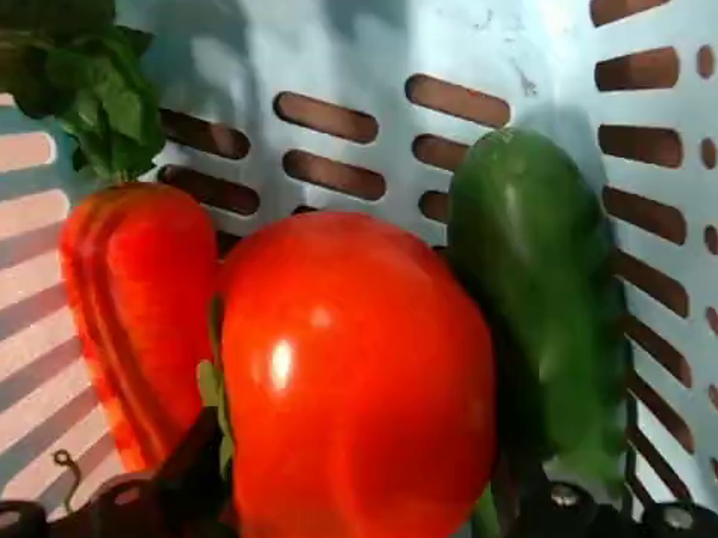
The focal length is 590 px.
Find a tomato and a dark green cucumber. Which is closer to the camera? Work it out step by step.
Tomato: pixel (358, 365), depth ≈ 11.8 cm
Dark green cucumber: pixel (530, 241), depth ≈ 15.2 cm
Depths: 11.8 < 15.2
Answer: tomato
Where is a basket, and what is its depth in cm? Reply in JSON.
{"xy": [355, 12], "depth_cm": 17.4}
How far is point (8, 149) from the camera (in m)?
0.151
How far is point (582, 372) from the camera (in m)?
0.149
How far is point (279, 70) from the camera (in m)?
0.178
